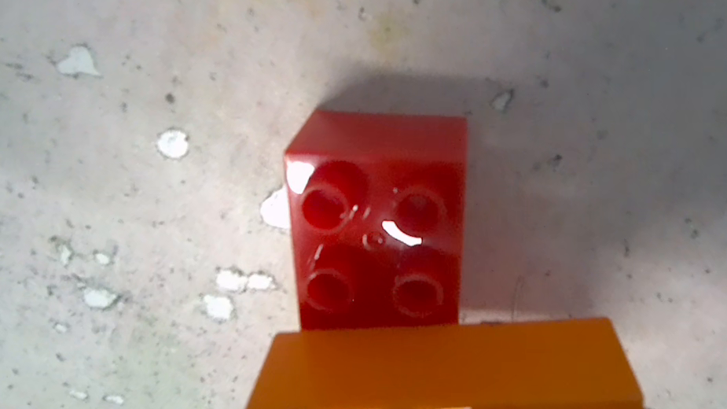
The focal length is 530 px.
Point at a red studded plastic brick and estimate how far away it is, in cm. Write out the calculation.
Pixel: (376, 170)
Edge pixels: (291, 220), (462, 220)
Apparent size = 462 − 291 = 171 px
True size ≈ 2.9 cm
Depth = focal length × true size ÷ apparent size = 530 × 2.9 ÷ 171 = 9.0 cm
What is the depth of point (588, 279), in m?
0.12
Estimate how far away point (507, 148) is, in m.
0.11
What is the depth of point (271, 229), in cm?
12.1
